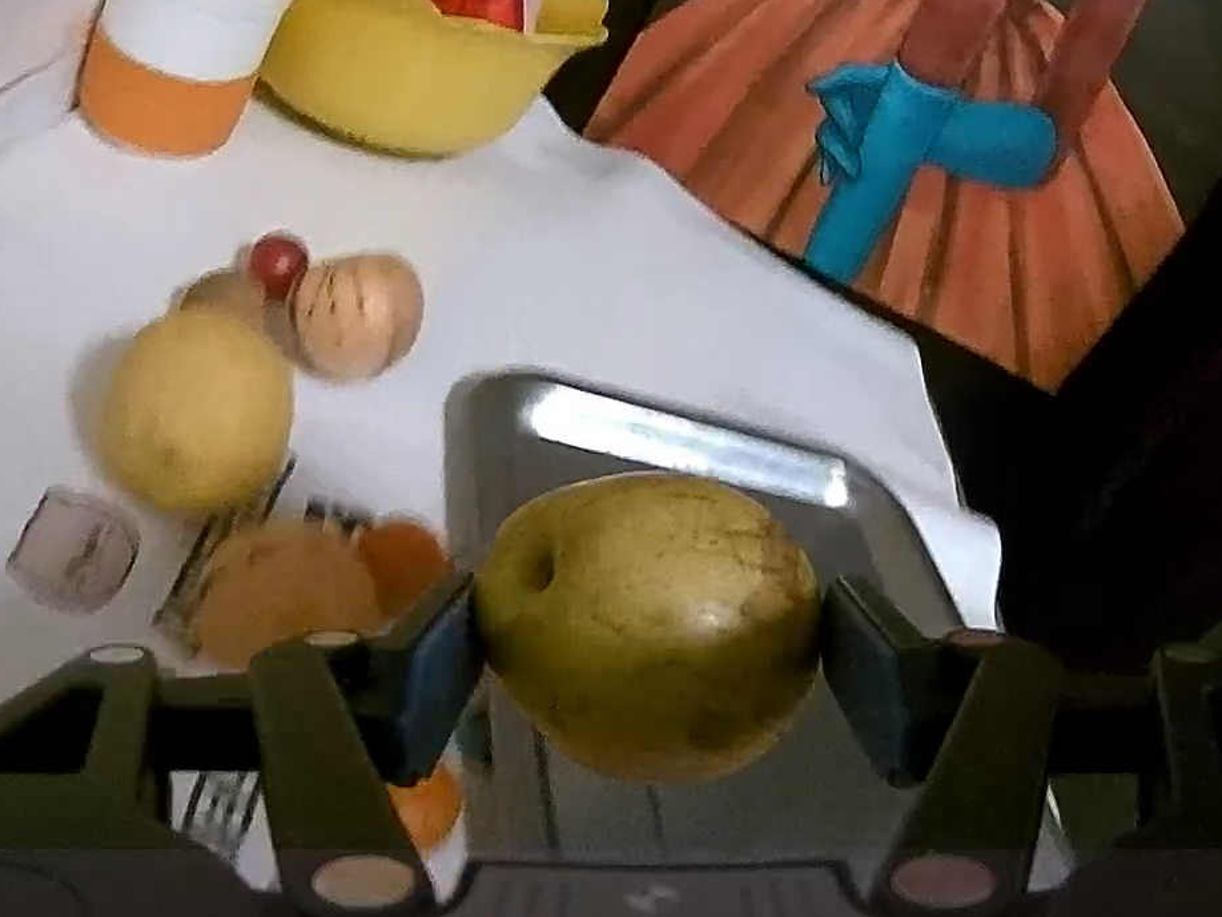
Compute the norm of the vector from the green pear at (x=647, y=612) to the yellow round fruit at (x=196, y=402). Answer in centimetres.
15.8 centimeters
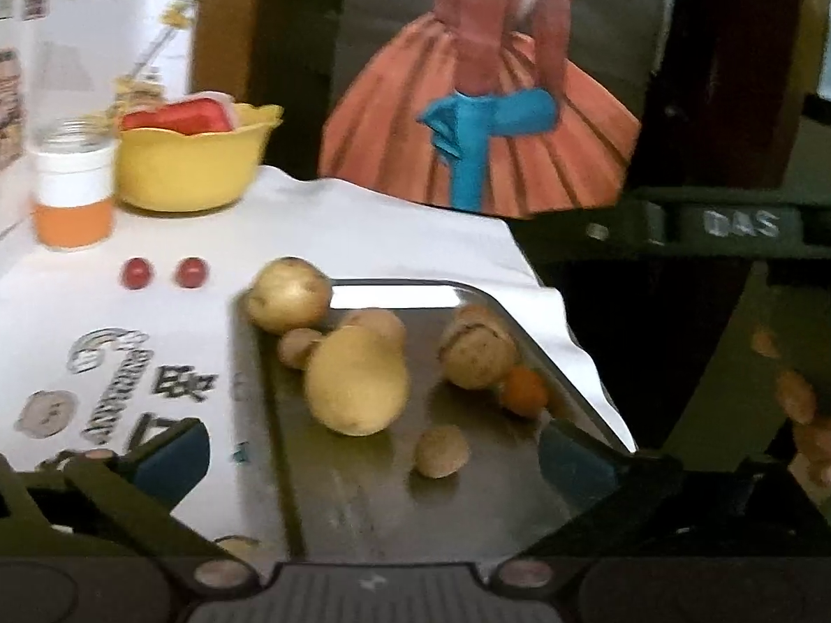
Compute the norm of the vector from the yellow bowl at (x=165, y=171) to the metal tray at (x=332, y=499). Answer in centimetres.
35.7 centimeters
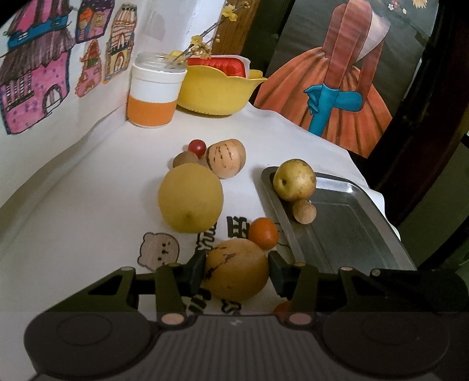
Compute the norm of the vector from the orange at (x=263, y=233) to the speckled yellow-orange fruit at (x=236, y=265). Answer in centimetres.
6.5 centimeters
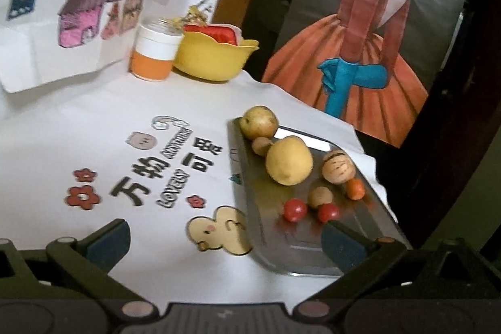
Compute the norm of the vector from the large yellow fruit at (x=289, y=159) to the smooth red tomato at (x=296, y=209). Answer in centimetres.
6.5 centimeters
